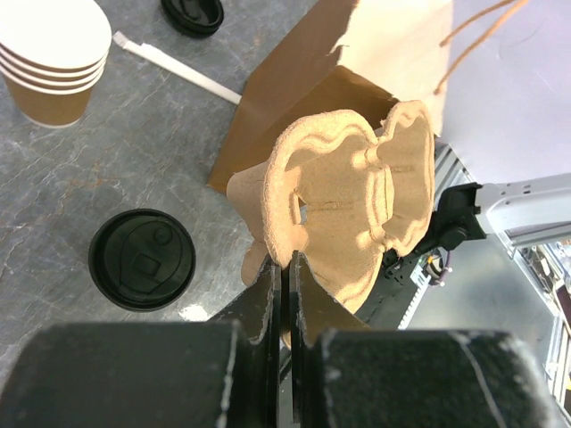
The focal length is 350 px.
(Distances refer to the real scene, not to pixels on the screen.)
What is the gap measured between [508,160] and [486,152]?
5.0cm

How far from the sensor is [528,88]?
67.1 cm

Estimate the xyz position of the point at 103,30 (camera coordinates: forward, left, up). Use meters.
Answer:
(0.304, 0.165, 0.163)

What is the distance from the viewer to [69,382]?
1.22 inches

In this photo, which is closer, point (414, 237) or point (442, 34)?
point (414, 237)

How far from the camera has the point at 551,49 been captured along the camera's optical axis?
61.5cm

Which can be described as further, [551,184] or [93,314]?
[551,184]

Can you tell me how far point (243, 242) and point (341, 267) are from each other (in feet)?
0.930

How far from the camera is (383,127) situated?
202mm

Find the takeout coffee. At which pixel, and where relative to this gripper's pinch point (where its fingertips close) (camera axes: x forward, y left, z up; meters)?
(141,259), offset (0.140, 0.123, -0.018)

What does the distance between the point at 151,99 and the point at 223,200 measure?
0.160 metres

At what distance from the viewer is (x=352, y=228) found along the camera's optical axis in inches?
7.74

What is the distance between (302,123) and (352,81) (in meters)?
0.141

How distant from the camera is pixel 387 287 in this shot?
1.889 ft

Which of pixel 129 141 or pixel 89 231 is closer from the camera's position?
pixel 89 231

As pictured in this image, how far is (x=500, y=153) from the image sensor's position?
0.775 m

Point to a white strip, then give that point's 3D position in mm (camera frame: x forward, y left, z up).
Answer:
(178, 67), at (485, 156, 207)

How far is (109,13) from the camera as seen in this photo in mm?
454

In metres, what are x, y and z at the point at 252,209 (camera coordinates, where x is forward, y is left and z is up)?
(0.146, 0.016, 0.002)
